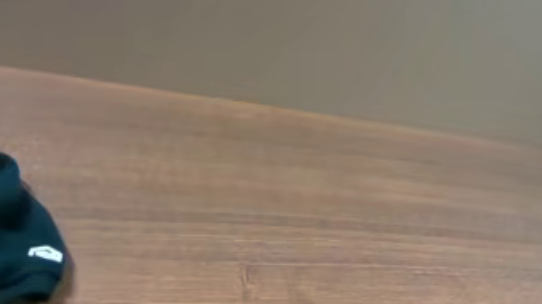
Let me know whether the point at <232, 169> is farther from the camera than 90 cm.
no
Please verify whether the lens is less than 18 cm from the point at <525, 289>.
no
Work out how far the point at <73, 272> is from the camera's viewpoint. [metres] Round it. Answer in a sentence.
Measured from the camera, the point at <73, 272> is 0.35 m away.
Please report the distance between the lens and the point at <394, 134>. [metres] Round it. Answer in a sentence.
Relative to the camera, the point at <394, 134> sits at a depth of 0.63 m.
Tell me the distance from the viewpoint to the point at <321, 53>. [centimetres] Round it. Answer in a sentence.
The distance between the lens and the point at <321, 53> is 60 cm.
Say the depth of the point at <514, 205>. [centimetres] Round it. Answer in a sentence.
From the lens, the point at <514, 205> is about 54 cm away.
